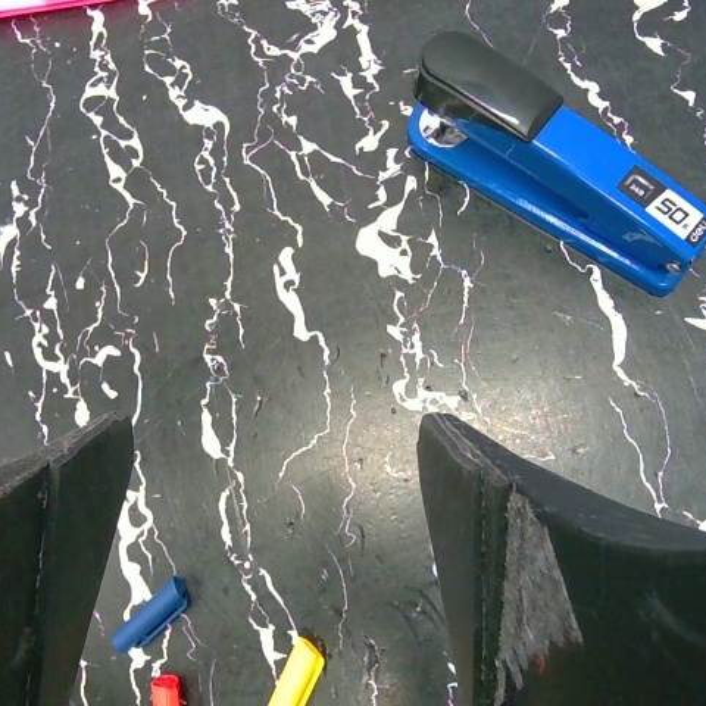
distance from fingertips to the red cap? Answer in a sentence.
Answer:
I'd put it at 18.1 centimetres.
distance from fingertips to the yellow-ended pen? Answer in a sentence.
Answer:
I'd put it at 14.9 centimetres.
